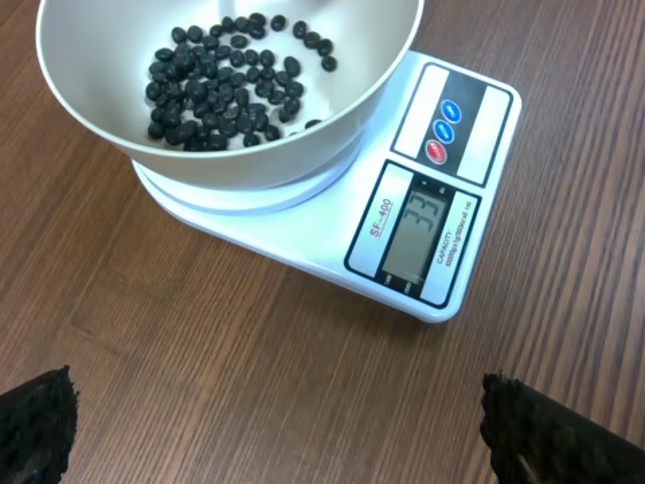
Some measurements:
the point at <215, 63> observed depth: 245 millimetres
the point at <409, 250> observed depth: 231 millimetres
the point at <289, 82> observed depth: 241 millimetres
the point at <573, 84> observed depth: 290 millimetres
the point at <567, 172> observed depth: 268 millimetres
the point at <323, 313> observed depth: 239 millimetres
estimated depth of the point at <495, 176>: 249 millimetres
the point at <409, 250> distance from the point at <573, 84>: 167 millimetres
